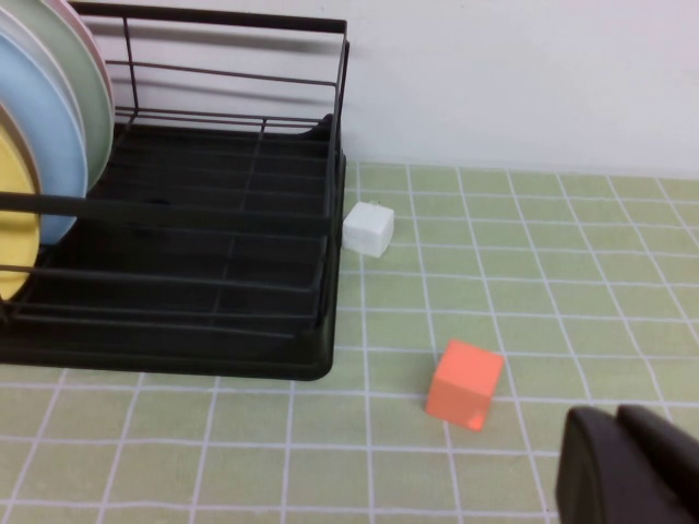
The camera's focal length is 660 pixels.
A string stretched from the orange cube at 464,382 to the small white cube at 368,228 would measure 0.191 meters.
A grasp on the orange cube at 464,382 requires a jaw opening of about 0.038 meters.
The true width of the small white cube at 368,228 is 0.045 meters.
